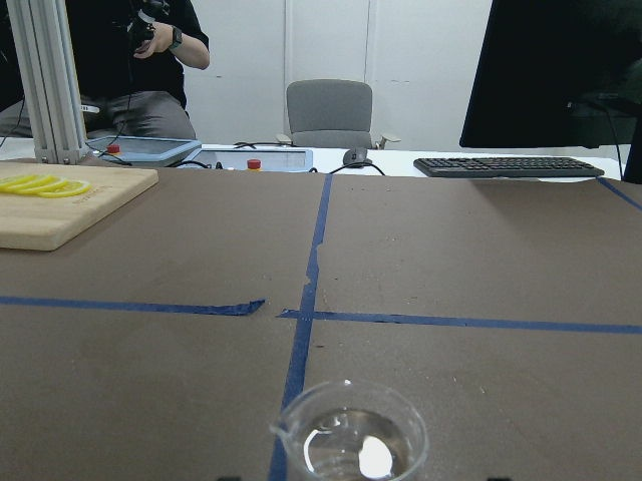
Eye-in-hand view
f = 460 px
Q1. Where along the depth axis is the point at (151, 153), counting from the camera? [centimeters] Round it. Return JSON.
A1. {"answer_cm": 111}

Q2. Estimate how far from the lens the point at (308, 79) is. [centimeters] Round it. Return JSON.
A2. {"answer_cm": 247}

Q3. camera to the point at (404, 263) distance pls
[centimeters] Round it. Return JSON.
A3. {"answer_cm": 43}

Q4. For this photo, is the point at (385, 338) or the point at (621, 117) closer to the camera? Return JSON.
A4. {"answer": "point at (385, 338)"}

Q5. Checking: how far is the point at (31, 195) from the point at (404, 263)? [centimeters] Round it. Return JSON.
A5. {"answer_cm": 41}

